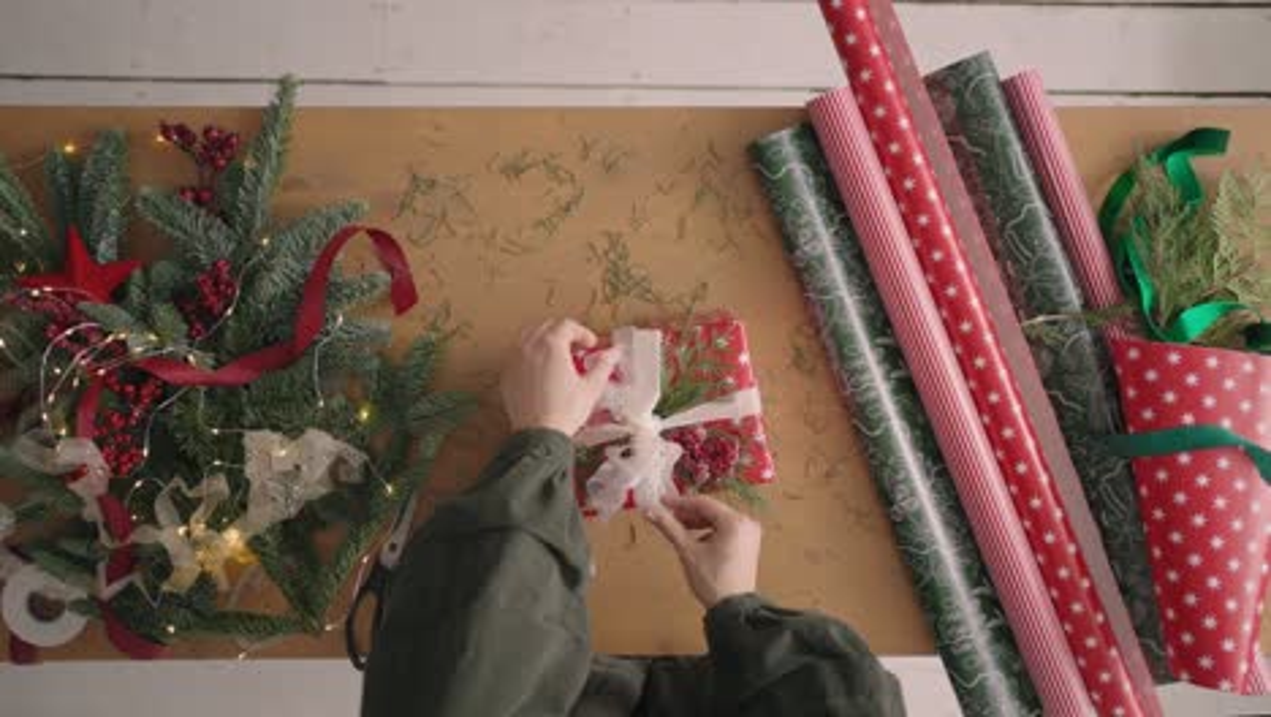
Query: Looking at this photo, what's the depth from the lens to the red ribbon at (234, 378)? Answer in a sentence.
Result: The camera is 1.32 metres from the red ribbon at (234, 378).
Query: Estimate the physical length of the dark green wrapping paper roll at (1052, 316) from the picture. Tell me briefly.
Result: close to 0.68 metres
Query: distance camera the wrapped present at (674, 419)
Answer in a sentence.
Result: That's 1.39 metres.
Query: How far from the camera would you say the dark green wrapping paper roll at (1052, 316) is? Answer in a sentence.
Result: That's 1.41 metres.
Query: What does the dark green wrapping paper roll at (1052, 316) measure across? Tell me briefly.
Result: Just about 0.06 metres.
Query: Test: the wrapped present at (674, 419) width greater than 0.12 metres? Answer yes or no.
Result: Yes.
